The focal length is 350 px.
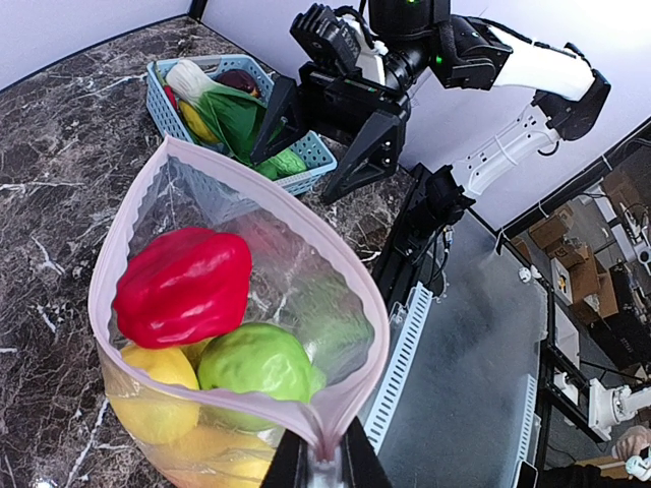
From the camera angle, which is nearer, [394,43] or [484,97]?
[394,43]

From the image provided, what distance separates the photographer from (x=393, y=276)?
59.2cm

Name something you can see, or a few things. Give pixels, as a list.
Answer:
- pink zipper (254, 198)

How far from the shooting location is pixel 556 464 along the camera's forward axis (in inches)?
22.32

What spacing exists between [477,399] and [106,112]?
816 mm

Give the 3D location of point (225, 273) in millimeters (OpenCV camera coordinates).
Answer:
(-54, 17, 202)

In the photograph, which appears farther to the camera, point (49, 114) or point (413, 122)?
point (413, 122)

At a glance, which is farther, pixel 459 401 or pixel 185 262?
pixel 459 401

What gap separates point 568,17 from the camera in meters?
0.452

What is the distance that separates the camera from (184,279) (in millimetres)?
193

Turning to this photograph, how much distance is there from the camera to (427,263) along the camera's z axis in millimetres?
651

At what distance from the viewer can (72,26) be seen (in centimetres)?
45.9

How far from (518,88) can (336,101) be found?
1.886 ft

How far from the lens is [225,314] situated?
205mm

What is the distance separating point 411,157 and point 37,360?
2.768 feet

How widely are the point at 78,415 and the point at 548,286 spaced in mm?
1117

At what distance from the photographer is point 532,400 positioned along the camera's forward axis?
62.0 centimetres

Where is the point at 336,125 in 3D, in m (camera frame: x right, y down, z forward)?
(0.018, -0.108, 0.302)
